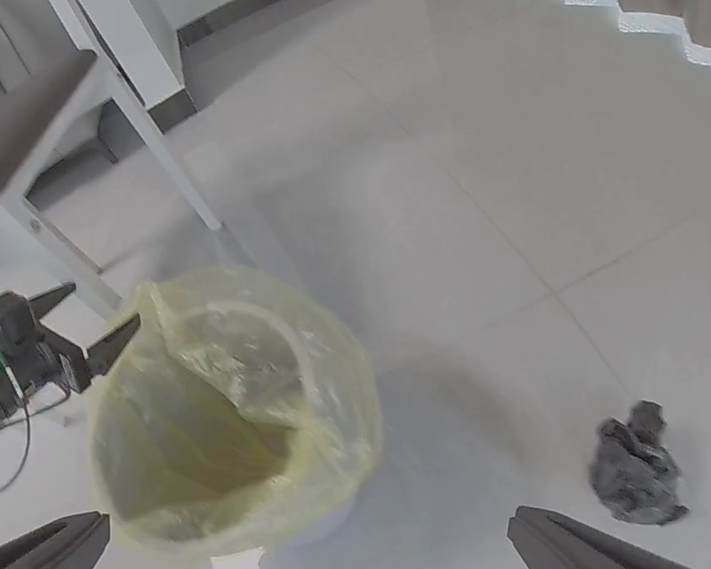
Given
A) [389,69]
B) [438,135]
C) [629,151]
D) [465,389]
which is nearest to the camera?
[465,389]

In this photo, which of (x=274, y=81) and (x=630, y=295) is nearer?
(x=630, y=295)

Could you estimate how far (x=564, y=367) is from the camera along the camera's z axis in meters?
0.523

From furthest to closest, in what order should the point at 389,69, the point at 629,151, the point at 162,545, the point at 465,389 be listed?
the point at 389,69, the point at 629,151, the point at 465,389, the point at 162,545

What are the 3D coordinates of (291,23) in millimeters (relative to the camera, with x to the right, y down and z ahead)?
(-220, -977, 1482)

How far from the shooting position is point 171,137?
1201mm

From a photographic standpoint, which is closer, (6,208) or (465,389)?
(6,208)

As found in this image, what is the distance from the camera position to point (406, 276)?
0.671 meters

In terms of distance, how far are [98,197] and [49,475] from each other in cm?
82.8

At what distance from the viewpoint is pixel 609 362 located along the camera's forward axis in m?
0.508

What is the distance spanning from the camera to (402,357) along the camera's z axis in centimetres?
59.4

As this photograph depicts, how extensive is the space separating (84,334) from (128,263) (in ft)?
0.613

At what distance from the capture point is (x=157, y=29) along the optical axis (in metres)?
1.199

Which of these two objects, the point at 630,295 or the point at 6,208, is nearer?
the point at 6,208

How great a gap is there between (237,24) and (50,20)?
0.923 meters

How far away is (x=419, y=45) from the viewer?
110.5 cm

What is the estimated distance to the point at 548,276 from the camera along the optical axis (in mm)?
604

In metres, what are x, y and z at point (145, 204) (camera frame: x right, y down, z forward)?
(-0.533, -0.208, 1.022)

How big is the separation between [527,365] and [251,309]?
0.359 m

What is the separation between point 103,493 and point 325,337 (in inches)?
9.54

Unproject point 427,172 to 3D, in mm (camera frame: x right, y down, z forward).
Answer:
(134, -208, 797)

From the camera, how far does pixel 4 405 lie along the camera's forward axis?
0.898 feet

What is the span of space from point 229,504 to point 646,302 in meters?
0.564
